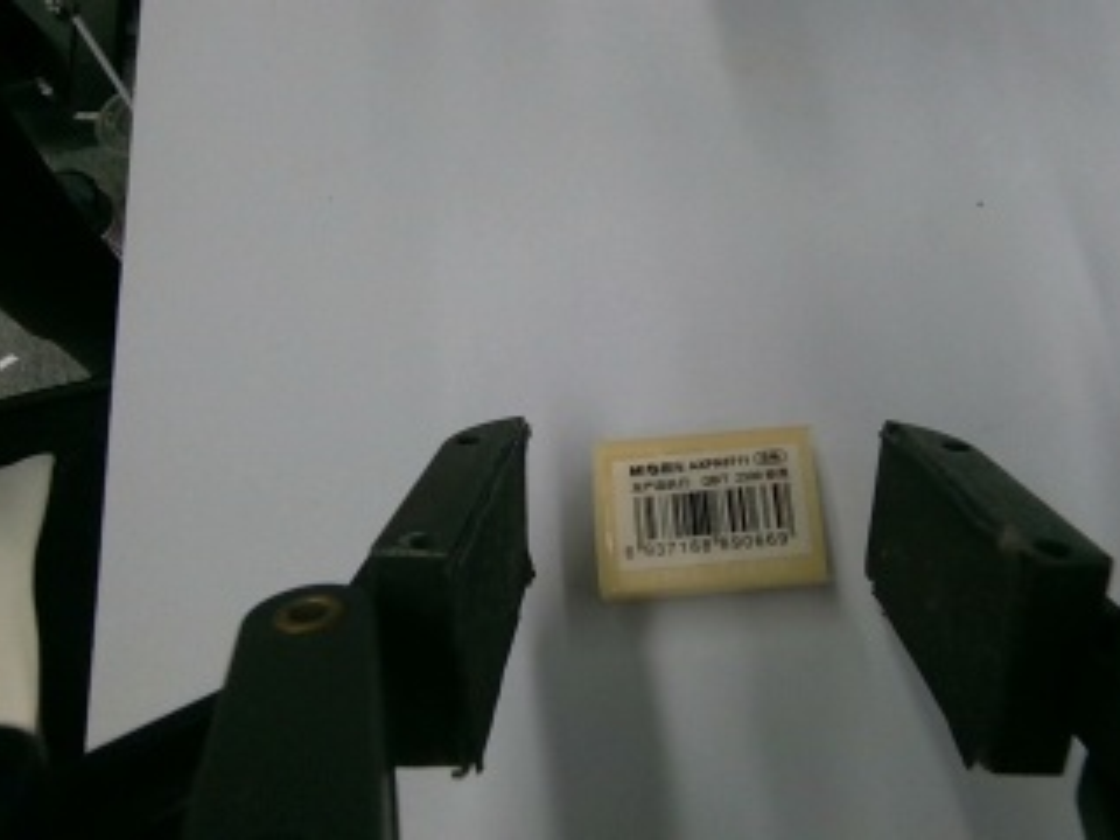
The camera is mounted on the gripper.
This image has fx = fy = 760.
- how big is the cream eraser at (705,498) lengthwise
I need it in centimetres. No need to be exact.
- Around 3 centimeters.
- need width of the cream eraser at (705,498)
I need it in centimetres. No need to be exact.
- Around 2 centimeters.
- Report the depth value at the cream eraser at (705,498). I need it in centimetres. No need to be exact.
- Around 11 centimeters.
